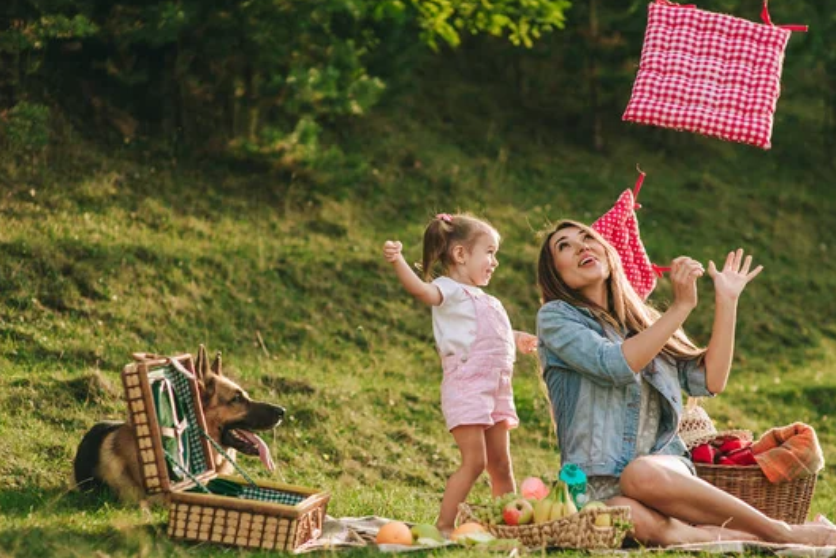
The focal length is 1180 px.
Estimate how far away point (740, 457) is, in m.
6.379
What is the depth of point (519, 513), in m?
5.668
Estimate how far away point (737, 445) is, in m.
6.559
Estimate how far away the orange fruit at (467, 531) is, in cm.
556.8
